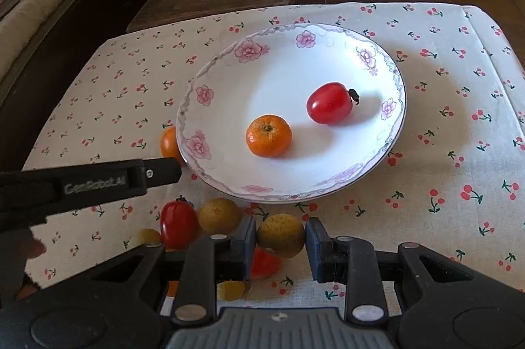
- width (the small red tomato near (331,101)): 3.6 centimetres
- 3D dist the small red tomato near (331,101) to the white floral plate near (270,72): 8.7 centimetres
